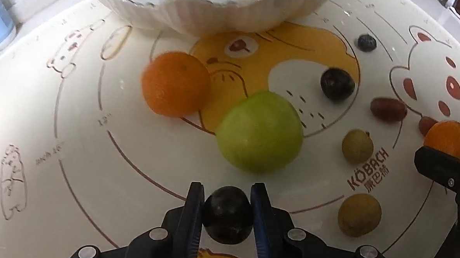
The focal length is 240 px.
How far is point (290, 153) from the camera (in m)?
0.124
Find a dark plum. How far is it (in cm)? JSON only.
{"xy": [227, 219], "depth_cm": 10.6}
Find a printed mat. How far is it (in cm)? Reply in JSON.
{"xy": [35, 114], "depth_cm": 18.0}
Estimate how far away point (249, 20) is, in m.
0.160
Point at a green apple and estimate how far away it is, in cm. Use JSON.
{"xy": [260, 137], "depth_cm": 11.8}
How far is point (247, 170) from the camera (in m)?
0.126
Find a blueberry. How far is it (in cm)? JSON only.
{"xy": [366, 42], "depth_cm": 19.6}
